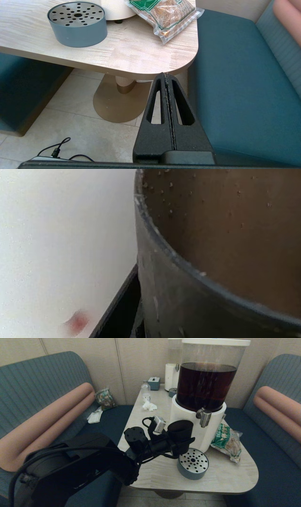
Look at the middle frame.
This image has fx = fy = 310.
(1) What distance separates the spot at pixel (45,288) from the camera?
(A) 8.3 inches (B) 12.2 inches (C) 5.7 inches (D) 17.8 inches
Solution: C
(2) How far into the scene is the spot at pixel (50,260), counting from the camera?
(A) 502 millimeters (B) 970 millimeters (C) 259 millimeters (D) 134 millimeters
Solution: D
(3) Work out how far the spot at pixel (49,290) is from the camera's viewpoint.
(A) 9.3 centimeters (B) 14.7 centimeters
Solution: B
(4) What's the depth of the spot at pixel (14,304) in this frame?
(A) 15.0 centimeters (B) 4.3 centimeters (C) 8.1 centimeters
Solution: A
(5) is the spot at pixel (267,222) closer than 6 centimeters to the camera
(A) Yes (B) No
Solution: B
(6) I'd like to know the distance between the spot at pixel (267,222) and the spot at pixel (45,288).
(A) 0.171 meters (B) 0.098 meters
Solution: B
